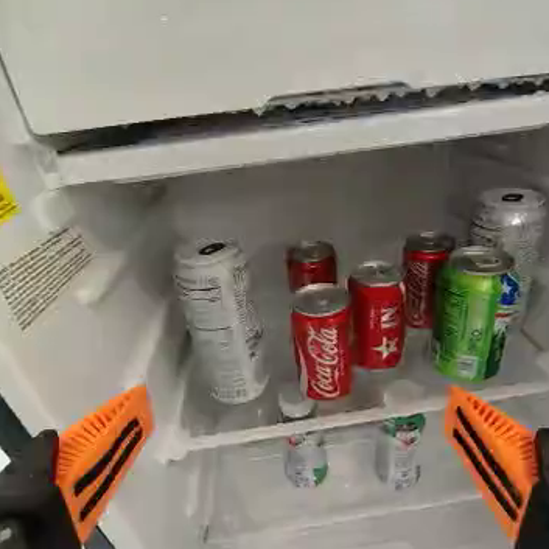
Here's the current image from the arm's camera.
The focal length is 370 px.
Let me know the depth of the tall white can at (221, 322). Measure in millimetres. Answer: 315 mm
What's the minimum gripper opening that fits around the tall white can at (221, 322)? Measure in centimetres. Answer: 5.9 cm
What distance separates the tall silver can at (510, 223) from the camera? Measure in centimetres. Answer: 32.9 cm
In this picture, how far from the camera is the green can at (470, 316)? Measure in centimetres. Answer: 31.8 cm
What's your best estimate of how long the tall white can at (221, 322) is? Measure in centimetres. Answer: 15.5 cm
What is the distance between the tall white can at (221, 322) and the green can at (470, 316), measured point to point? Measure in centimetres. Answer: 21.2 cm
